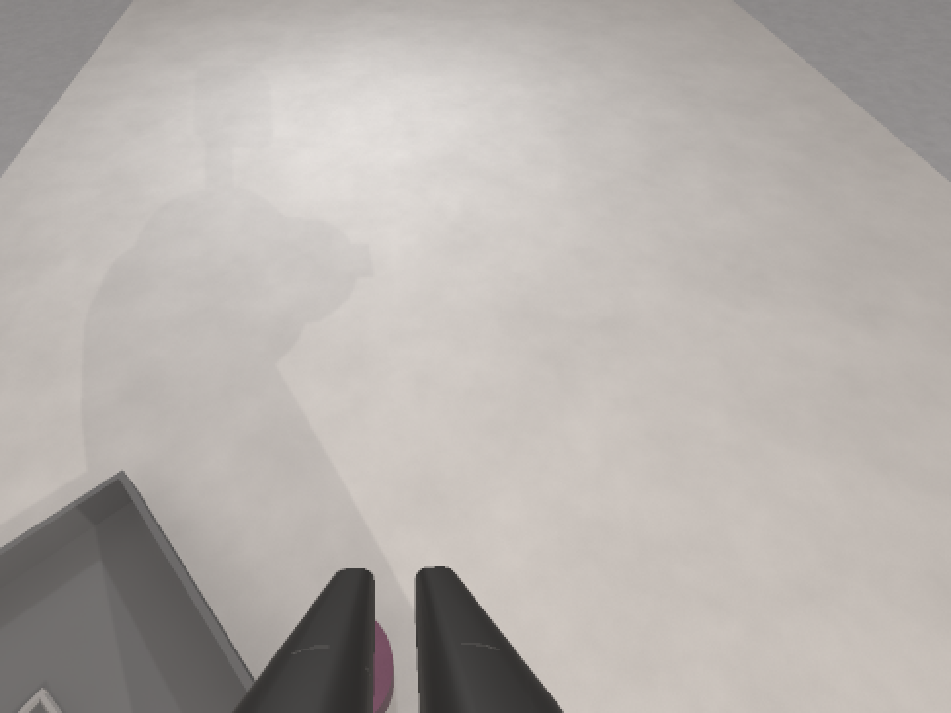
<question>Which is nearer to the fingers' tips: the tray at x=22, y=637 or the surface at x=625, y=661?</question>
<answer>the surface at x=625, y=661</answer>
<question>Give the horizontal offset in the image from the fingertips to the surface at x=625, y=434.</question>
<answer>6.2 inches right</answer>
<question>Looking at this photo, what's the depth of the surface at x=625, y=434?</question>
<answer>about 16.0 inches</answer>
